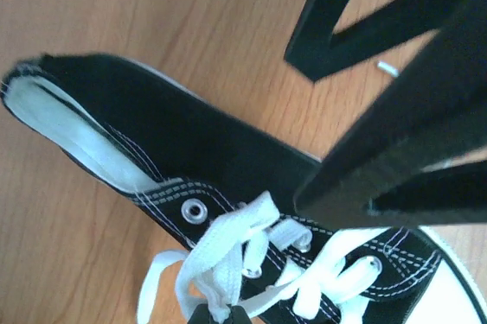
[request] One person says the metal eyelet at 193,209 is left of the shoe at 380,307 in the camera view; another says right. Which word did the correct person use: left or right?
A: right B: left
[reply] B
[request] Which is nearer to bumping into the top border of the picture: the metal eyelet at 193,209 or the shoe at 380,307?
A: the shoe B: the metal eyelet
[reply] B
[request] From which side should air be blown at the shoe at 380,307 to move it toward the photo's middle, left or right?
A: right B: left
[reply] A
